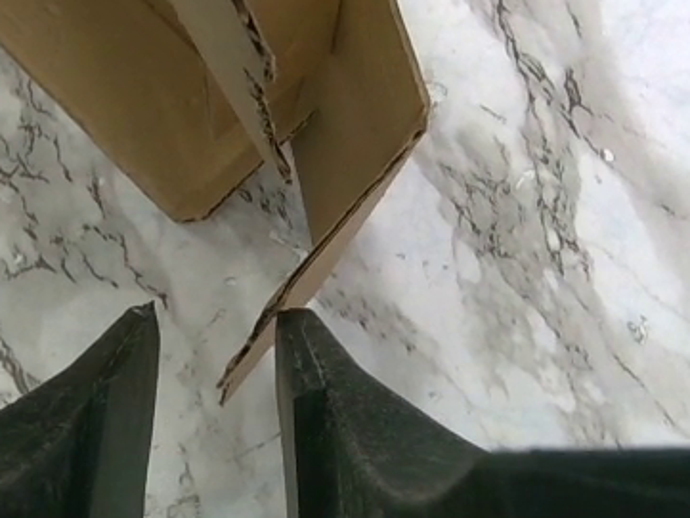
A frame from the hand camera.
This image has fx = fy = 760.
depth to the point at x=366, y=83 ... 0.178 meters
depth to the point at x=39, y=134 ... 0.233 meters
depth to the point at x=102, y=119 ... 0.235 meters
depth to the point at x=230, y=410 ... 0.221 meters
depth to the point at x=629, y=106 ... 0.262 meters
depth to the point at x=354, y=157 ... 0.192 meters
